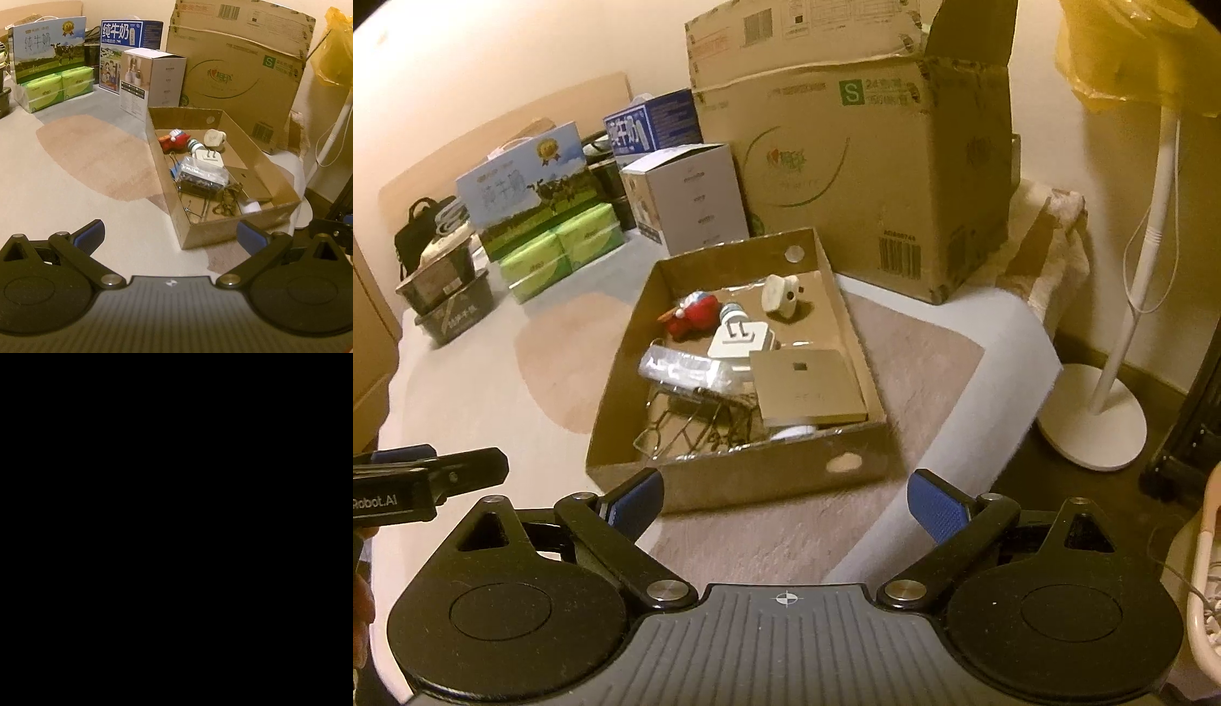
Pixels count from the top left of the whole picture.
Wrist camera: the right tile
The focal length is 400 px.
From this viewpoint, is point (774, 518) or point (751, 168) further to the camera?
point (751, 168)

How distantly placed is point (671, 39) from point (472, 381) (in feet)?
5.229

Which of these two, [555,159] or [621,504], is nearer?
[621,504]

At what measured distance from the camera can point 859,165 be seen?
1.273 feet

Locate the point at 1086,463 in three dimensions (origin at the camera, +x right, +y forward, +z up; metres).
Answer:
(0.652, 0.689, -0.188)

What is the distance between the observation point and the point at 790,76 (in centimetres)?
36.5

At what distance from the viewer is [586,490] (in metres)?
0.321

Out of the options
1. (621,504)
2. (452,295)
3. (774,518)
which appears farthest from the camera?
(452,295)

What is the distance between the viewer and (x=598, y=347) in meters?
0.492

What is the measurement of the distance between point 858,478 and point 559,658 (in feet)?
0.842

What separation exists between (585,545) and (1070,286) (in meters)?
0.648

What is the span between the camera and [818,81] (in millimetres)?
346

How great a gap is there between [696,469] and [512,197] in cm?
72.2

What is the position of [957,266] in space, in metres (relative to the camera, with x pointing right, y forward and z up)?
(0.201, 0.433, 0.128)

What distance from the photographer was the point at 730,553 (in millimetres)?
258

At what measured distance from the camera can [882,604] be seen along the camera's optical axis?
5.6 centimetres

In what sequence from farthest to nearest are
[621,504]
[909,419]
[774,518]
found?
[909,419] > [774,518] > [621,504]

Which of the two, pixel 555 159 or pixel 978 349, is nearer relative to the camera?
pixel 978 349

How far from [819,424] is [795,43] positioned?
0.401m

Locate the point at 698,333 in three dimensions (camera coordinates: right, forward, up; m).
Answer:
(-0.101, 0.463, 0.050)

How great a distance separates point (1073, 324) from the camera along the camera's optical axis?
34.02 inches

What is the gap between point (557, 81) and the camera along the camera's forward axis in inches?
51.29

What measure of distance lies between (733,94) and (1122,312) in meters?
0.969
